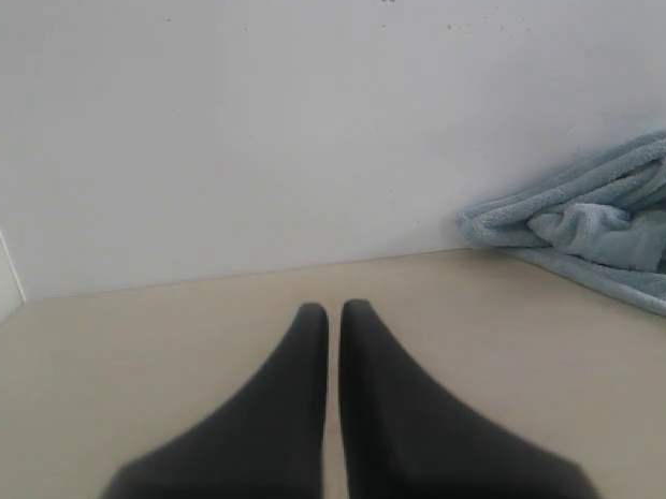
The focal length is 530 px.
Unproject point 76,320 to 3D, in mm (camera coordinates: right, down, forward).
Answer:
(-315, 87, 661)

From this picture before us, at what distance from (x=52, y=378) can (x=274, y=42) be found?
43.1cm

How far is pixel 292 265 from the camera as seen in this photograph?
2.363 feet

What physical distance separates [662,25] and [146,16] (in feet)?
1.913

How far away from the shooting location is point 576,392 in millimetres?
433

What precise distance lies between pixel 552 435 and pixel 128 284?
1.840 ft

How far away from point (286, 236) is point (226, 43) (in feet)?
0.820

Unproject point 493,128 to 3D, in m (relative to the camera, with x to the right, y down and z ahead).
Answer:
(0.196, -0.148, 0.641)

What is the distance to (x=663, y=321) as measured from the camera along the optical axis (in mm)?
507

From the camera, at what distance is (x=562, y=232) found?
2.026 ft

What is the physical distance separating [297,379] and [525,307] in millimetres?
521

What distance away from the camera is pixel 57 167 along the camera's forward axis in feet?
2.181

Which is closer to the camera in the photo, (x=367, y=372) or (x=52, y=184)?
(x=367, y=372)

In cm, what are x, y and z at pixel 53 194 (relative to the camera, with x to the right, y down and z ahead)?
(-35.8, -7.0, 67.9)

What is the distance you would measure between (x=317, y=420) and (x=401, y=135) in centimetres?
59.8

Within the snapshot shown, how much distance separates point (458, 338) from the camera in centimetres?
52.1

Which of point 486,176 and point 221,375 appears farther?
point 486,176

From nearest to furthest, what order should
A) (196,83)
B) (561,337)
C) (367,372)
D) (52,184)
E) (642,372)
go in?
(367,372)
(642,372)
(561,337)
(196,83)
(52,184)

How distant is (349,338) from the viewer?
0.099m

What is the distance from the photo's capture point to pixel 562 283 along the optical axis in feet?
1.953

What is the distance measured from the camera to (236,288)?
68.7cm

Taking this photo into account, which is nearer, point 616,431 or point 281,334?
point 616,431

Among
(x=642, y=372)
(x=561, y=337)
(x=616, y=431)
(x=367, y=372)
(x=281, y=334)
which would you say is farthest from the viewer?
(x=281, y=334)
